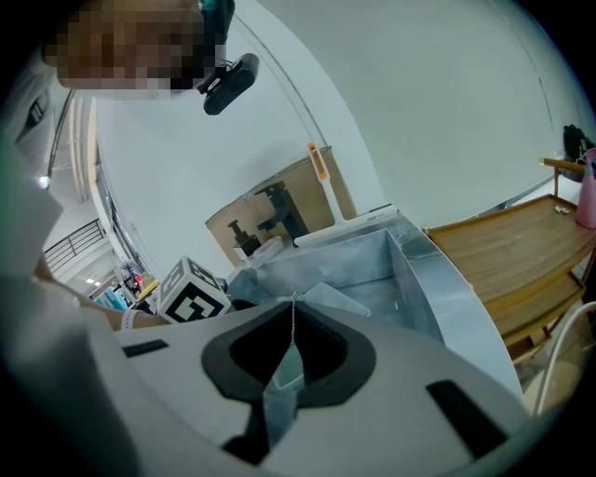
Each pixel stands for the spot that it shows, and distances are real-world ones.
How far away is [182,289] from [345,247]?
0.928 feet

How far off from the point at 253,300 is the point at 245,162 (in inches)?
17.96

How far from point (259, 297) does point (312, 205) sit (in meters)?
0.342

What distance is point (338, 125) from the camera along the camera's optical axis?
29.8cm

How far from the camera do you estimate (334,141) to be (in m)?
0.319

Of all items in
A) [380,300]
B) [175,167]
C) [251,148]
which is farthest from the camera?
[175,167]

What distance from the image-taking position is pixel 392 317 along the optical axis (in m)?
0.210

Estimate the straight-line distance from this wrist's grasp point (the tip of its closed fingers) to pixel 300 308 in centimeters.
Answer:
1.9

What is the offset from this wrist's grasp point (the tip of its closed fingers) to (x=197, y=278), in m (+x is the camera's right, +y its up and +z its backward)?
(-0.109, 0.004, -0.033)

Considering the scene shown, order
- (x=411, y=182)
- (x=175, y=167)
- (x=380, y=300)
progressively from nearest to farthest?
(x=380, y=300) → (x=411, y=182) → (x=175, y=167)

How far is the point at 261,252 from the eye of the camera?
38.3 centimetres

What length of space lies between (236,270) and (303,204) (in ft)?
0.976

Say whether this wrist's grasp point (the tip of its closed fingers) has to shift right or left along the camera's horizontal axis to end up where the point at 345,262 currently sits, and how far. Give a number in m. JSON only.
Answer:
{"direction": "right", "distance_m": 0.115}

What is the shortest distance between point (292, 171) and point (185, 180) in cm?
53.9

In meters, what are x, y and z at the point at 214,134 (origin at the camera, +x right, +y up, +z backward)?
(-0.308, 0.375, -0.408)

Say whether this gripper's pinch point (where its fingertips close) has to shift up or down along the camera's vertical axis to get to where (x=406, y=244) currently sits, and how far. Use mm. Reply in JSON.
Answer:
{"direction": "up", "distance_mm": 40}

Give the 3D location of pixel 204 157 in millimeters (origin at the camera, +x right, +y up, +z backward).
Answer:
(-375, 312, -459)

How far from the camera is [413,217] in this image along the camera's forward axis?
49.0 centimetres

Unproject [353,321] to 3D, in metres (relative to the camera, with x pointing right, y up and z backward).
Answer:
(0.031, -0.049, -0.070)

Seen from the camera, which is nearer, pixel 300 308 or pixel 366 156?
pixel 300 308

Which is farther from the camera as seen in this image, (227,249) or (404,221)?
(227,249)

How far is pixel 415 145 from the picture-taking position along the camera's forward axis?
1.239 ft

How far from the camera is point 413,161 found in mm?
406

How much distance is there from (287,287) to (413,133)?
702mm

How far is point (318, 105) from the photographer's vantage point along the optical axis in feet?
0.937

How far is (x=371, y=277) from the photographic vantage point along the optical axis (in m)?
0.305

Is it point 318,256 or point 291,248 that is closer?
point 318,256
